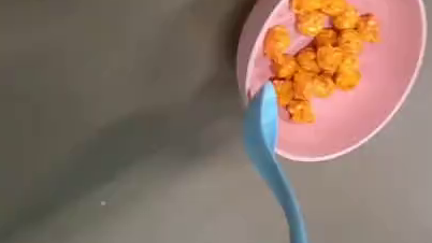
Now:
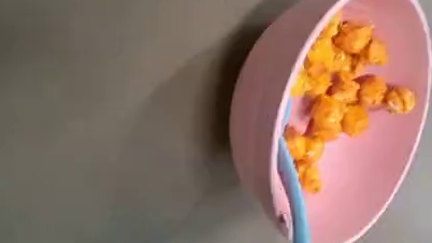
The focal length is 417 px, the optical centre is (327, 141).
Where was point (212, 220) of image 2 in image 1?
[216, 114]
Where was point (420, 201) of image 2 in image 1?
[428, 186]
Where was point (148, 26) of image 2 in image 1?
out of view
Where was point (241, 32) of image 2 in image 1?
out of view
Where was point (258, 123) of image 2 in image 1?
[250, 37]
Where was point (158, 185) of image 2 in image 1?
[179, 70]
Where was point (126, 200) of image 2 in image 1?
[154, 71]
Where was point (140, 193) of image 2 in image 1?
[165, 70]
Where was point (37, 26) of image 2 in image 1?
out of view
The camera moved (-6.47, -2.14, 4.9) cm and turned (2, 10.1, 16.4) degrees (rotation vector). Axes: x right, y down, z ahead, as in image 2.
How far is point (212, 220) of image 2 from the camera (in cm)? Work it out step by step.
Same point in image 1: (216, 114)
Lens distortion: small
With the camera's turn undone = (216, 114) rotated by (-2, -10.1, -16.4) degrees = (132, 173)
Parallax in x = 132 - 212 = -80 px
Pixels from centre = 132 - 327 = -195 px
Depth = (focal length * move right - pixels from centre * move ahead) / parallax = (417 * (-6.47) - (-195) * 4.9) / (-80) = (-2697.99 - (-955.5)) / (-80) = -1742.49 / (-80) = 21.8 cm
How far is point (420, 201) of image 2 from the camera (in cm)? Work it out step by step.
Same point in image 1: (428, 186)
Lens distortion: small
With the camera's turn undone = (428, 186) rotated by (-2, -10.1, -16.4) degrees = (364, 180)
Parallax in x = 364 - 420 = -56 px
Pixels from centre = 364 - 327 = 37 px
Depth = (focal length * move right - pixels from centre * move ahead) / parallax = (417 * (-6.47) - 37 * 4.9) / (-56) = (-2697.99 - 181.3) / (-56) = -2879.29 / (-56) = 51.4 cm
